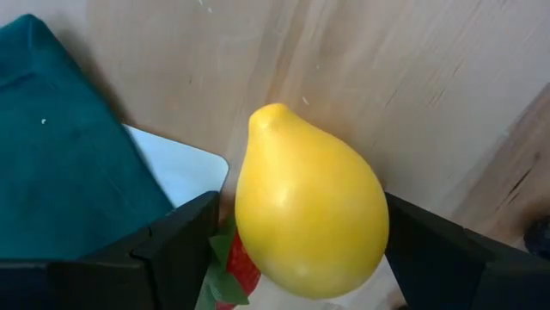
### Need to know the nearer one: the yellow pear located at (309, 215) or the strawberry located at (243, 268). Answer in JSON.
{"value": "yellow pear"}

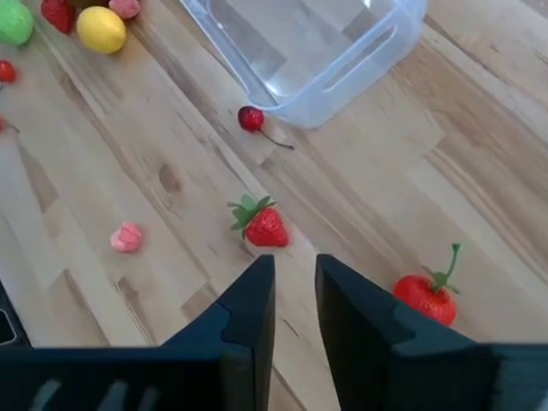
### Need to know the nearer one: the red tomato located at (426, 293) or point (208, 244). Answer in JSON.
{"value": "red tomato located at (426, 293)"}

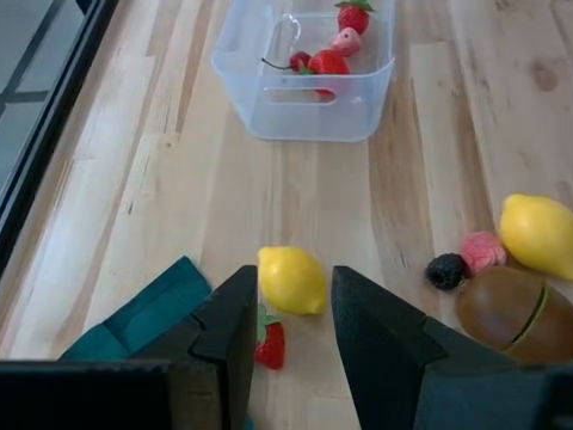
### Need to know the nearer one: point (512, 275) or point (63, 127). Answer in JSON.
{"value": "point (512, 275)"}

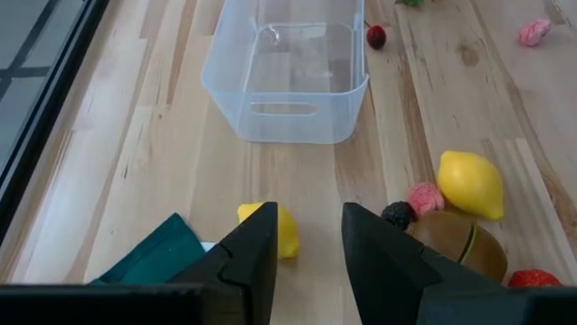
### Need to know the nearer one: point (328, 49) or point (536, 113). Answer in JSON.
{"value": "point (536, 113)"}

